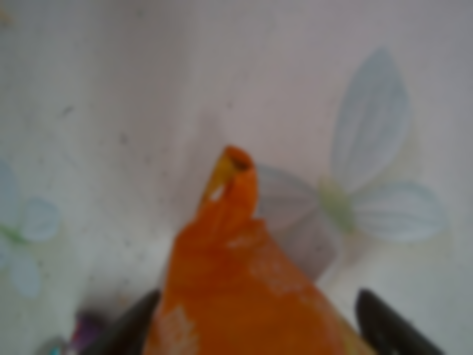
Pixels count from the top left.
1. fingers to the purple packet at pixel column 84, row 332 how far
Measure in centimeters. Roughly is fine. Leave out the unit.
13
